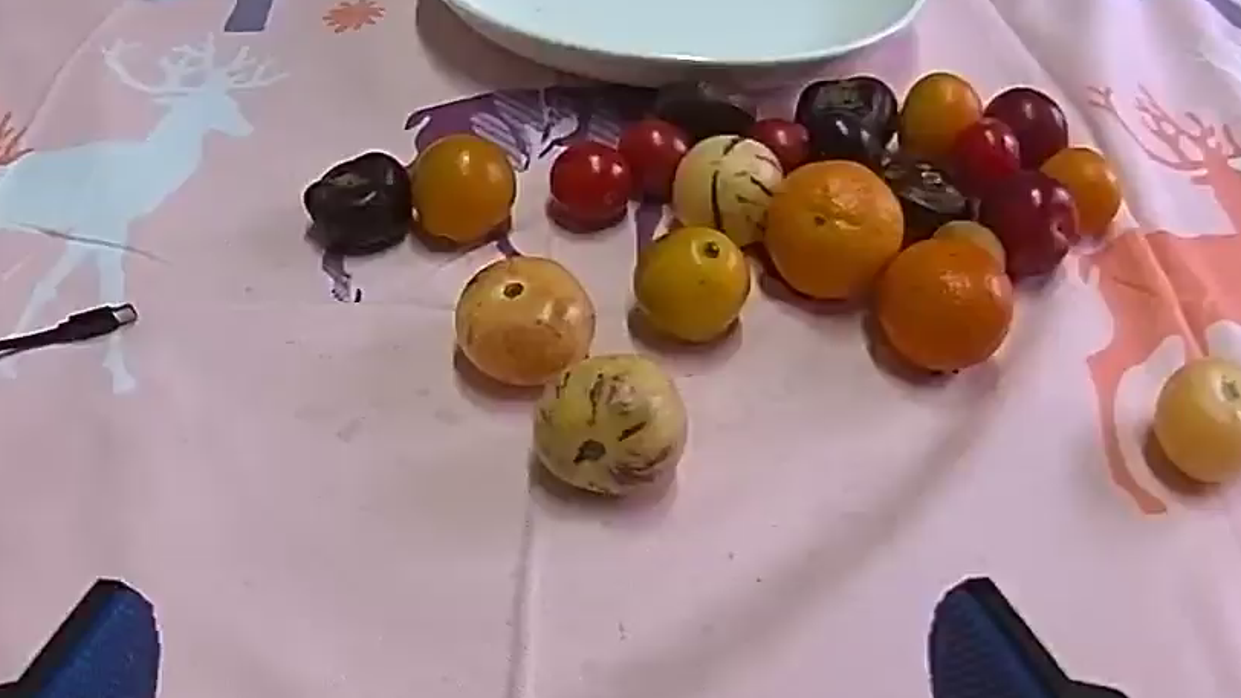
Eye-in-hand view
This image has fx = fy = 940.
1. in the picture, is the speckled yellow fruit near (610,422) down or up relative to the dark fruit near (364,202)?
down
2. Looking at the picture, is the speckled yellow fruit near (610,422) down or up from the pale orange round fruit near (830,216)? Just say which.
down
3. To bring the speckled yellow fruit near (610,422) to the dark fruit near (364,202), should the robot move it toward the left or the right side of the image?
left
